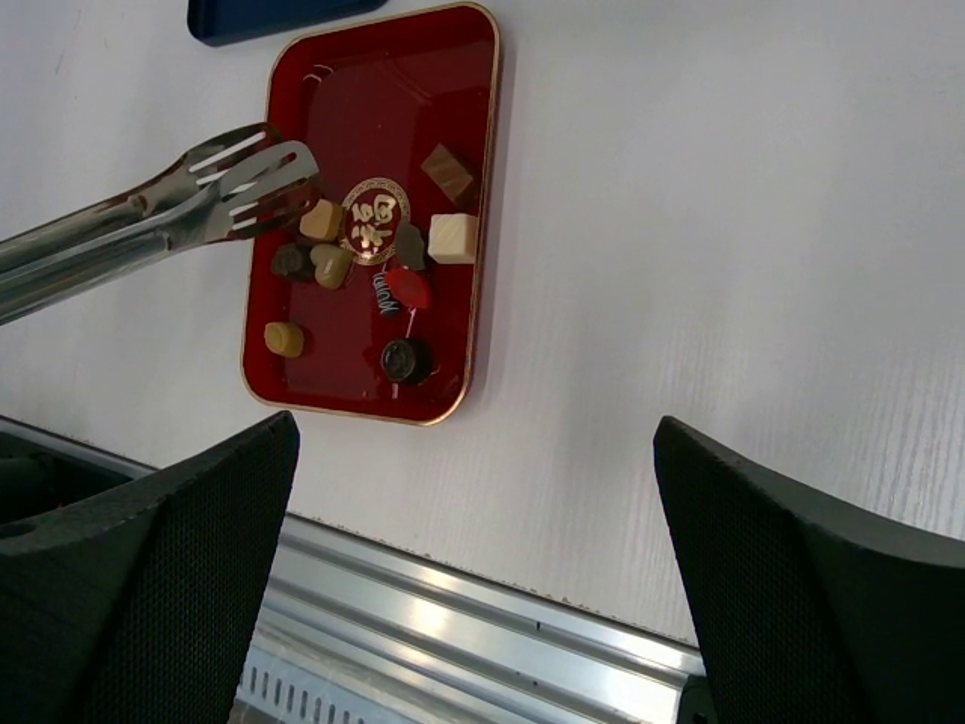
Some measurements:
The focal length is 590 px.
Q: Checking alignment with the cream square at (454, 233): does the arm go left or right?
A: Left.
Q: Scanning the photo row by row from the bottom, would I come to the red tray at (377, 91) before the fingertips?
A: No.
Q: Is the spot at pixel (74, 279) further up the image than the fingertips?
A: Yes.
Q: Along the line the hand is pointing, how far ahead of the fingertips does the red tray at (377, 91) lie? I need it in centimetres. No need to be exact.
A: Approx. 29 cm.
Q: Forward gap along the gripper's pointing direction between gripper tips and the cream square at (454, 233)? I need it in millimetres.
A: Approx. 182 mm.
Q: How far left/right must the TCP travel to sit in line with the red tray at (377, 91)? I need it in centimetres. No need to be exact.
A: Left: 7 cm.
